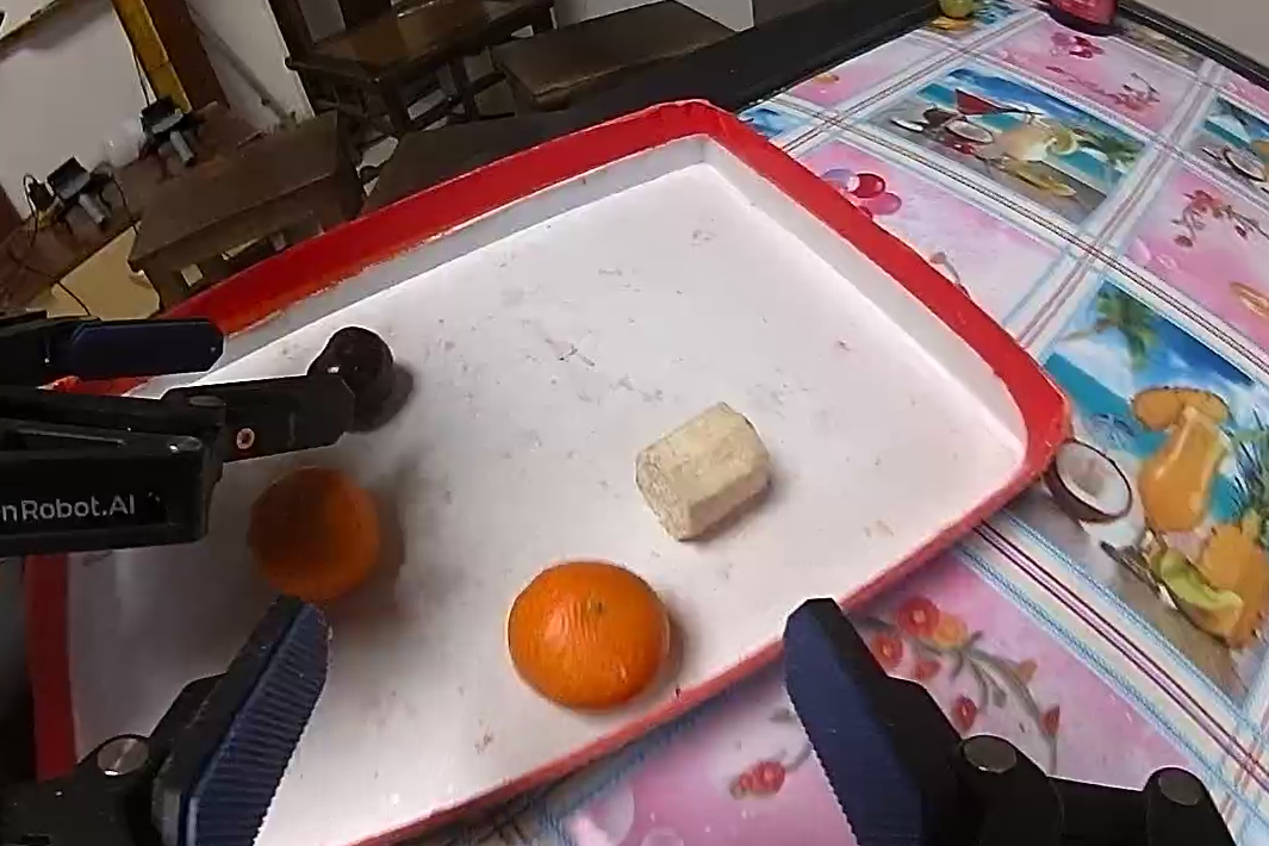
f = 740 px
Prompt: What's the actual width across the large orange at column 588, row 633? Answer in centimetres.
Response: about 3.6 cm

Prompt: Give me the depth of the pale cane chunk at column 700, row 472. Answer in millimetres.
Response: about 181 mm

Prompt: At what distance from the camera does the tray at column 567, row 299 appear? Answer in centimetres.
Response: about 26.3 cm

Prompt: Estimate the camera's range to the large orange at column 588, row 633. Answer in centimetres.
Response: about 15.4 cm

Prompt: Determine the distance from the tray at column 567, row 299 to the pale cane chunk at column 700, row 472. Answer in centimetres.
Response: about 10.4 cm

